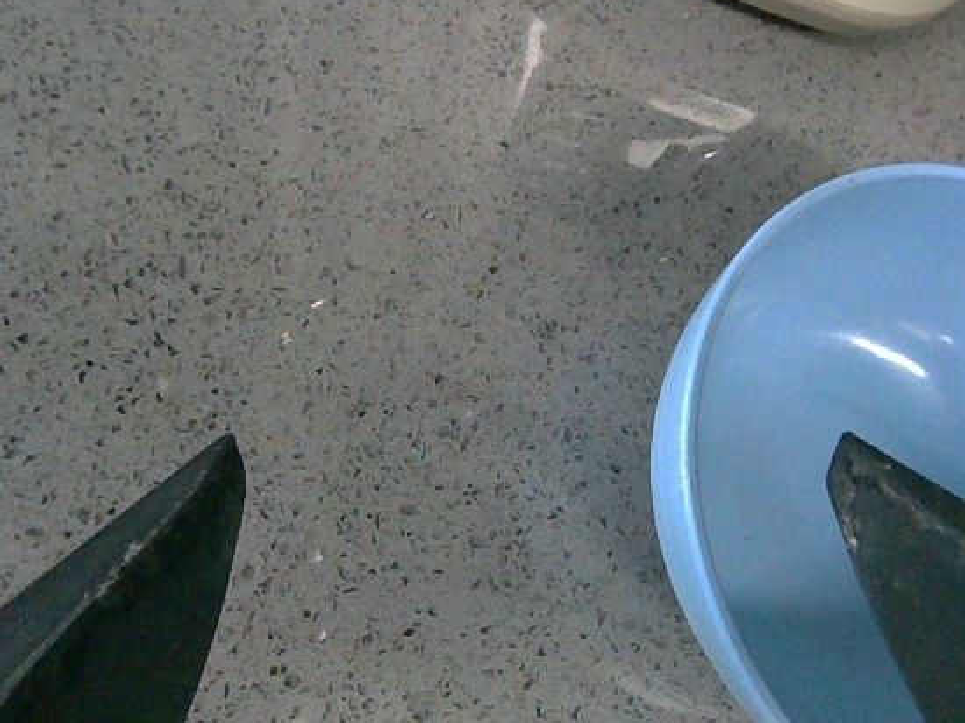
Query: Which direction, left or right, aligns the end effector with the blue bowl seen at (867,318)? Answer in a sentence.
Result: Compared with the jaws, the blue bowl is off to the right.
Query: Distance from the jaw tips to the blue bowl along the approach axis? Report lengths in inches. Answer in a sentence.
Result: Moving straight along its axis, the tool tip reaches the level of the blue bowl after 3.2 inches.
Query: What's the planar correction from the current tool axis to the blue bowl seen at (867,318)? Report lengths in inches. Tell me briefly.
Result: Go 3.9 inches right and 1.0 inches down.
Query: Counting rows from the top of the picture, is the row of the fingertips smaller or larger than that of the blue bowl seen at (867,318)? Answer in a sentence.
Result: The row number is larger for the fingertips.
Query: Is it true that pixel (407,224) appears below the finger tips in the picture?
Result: No.
